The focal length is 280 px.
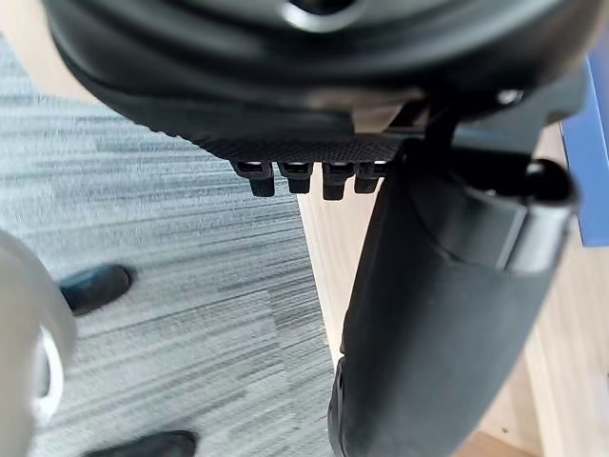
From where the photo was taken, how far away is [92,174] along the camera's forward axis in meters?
0.501

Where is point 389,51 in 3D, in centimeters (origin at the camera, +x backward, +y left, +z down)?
(-3.8, -1.0, -2.6)

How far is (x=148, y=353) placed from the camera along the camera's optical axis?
0.516 metres

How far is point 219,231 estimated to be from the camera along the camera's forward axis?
590mm

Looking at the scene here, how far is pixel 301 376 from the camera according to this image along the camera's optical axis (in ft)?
2.109

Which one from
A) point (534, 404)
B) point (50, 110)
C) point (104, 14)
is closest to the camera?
point (104, 14)

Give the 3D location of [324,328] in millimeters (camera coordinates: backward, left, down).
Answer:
(-680, -17, 206)

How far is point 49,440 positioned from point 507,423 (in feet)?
2.154

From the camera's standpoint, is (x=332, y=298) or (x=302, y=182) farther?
(x=332, y=298)

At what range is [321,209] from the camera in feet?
2.096

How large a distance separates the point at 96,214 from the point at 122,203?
44 millimetres

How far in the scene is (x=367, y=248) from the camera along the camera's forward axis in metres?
0.060

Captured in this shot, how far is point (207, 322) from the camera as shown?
22.23 inches

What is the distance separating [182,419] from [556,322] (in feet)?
1.966

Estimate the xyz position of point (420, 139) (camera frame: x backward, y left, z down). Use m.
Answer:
(-0.051, -0.018, -0.018)

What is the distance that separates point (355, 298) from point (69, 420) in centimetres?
63.4

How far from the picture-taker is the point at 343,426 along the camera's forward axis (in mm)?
67

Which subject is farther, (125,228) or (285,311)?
(285,311)

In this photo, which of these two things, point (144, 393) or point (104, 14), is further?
point (144, 393)

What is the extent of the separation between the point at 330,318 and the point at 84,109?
62.9 cm

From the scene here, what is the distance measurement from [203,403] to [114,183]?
443mm

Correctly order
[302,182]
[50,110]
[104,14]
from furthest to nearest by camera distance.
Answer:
[50,110] > [302,182] > [104,14]

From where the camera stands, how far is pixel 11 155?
0.452 meters
